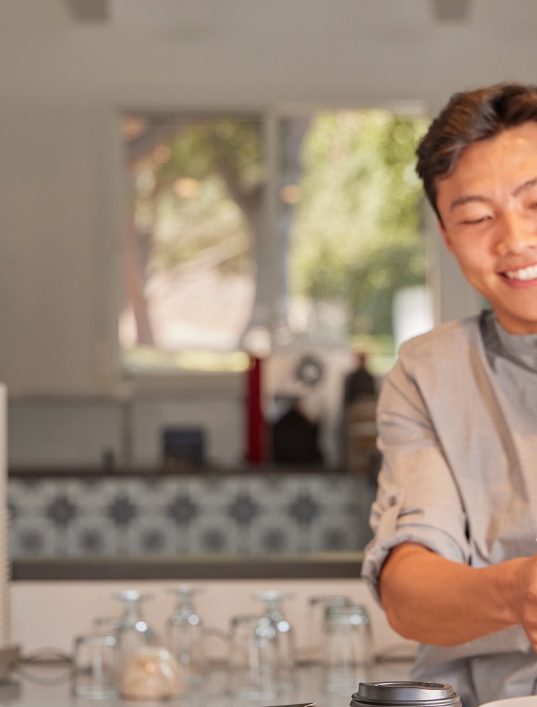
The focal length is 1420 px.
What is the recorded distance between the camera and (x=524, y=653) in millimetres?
1605

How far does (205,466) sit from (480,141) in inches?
169

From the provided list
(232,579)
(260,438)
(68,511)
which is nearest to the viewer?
(232,579)

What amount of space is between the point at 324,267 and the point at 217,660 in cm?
519

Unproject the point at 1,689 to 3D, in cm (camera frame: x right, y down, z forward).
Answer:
(-45, 57, 244)

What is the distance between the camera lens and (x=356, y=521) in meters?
4.90

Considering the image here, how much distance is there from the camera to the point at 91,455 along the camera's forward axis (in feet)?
24.7

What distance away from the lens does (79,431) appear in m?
7.47

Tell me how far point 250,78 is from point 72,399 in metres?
1.98

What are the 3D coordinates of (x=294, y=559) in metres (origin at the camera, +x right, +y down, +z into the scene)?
(0.05, 0.40, 2.78)

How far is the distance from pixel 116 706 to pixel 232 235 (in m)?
5.58

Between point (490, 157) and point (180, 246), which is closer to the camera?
point (490, 157)

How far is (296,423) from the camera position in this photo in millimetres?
5948

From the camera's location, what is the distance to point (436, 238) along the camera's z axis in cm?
751

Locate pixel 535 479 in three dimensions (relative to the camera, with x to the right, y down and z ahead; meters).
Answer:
(0.30, 0.14, 1.61)

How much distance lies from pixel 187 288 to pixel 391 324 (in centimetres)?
112

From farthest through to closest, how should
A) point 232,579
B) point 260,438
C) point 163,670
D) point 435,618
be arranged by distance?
point 260,438 > point 232,579 > point 163,670 > point 435,618

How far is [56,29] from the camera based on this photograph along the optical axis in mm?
7701

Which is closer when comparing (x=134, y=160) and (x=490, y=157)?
(x=490, y=157)

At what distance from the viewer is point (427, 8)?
7682mm

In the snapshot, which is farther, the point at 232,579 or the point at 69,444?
the point at 69,444

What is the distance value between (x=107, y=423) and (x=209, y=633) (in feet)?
16.1

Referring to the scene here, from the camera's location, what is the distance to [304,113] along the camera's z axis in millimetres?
7736
